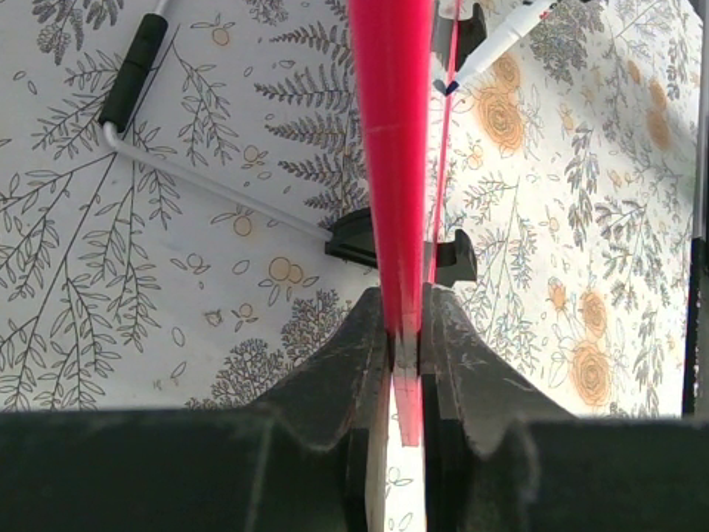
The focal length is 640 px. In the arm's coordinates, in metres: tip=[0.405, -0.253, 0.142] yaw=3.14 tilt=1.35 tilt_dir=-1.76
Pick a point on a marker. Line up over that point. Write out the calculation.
Marker: pixel (531, 14)
Where the gripper would land: (203, 377)
Error right in the picture ≈ 0.057 m
Error up in the picture ≈ 0.122 m
Picture right, in the arm's axes = (cos(yaw), sin(yaw)) = (cos(3.14), sin(3.14)) = (-1.000, 0.002)
Picture up, in the arm's axes = (-sin(yaw), cos(yaw)) = (-0.002, -1.000)
Move = error right * picture right + error up * picture up = 0.057 * (-1.000, 0.002) + 0.122 * (-0.002, -1.000) = (-0.057, -0.122) m
Target = tip + move = (0.405, -0.253) + (-0.057, -0.122) = (0.348, -0.375) m
Distance to move = sqrt((-0.057)^2 + (-0.122)^2) = 0.135 m
Already lined up (within 0.02 m)? 0.135 >= 0.02, so no
